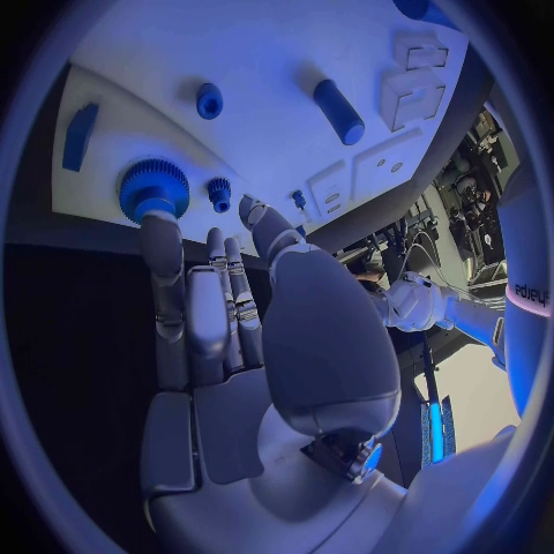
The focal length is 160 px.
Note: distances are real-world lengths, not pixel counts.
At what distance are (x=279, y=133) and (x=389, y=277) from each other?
1.522 metres

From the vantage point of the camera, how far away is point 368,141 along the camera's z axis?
0.449 ft

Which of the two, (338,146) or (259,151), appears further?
(338,146)

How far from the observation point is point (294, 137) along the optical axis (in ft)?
0.358

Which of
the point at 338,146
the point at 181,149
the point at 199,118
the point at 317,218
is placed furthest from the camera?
the point at 317,218

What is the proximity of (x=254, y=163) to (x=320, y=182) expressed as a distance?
96 millimetres

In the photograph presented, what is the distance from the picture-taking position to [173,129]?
0.242ft

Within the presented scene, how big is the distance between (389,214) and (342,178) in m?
0.383

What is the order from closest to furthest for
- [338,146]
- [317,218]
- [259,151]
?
[259,151]
[338,146]
[317,218]

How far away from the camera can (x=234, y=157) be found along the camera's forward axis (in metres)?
0.107

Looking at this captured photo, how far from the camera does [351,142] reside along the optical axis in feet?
0.241

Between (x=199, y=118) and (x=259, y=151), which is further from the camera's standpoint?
(x=259, y=151)

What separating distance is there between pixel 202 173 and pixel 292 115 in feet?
0.278

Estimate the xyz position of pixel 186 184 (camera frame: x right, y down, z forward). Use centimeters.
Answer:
(-7.4, -6.4, 11.1)

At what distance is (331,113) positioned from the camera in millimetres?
71

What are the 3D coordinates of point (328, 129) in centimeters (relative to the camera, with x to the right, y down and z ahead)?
(4.9, -10.4, 10.9)

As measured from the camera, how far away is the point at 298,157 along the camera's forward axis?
14.2 centimetres

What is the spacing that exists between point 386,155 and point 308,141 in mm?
130

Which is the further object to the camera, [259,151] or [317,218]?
[317,218]

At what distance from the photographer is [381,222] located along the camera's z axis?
0.478 metres

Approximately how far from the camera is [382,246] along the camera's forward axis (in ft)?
3.894

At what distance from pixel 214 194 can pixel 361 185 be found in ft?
0.722

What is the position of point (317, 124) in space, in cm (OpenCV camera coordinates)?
(3.7, -10.0, 10.1)
